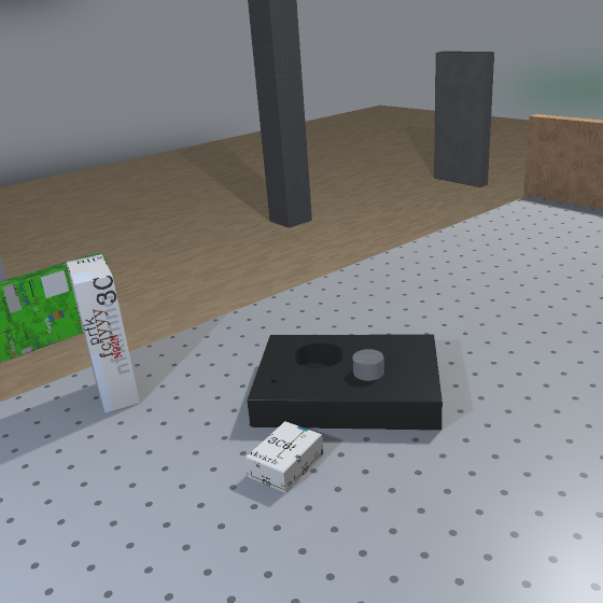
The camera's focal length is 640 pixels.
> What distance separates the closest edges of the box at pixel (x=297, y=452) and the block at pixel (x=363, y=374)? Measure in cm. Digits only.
1.8
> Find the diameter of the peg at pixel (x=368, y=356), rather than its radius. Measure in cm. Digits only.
2.7
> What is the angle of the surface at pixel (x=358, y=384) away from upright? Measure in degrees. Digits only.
89
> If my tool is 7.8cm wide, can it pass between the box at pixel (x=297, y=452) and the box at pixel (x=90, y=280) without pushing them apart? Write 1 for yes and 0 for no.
1
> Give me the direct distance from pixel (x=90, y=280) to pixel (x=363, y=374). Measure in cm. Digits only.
24.4
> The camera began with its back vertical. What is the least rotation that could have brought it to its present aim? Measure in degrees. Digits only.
25
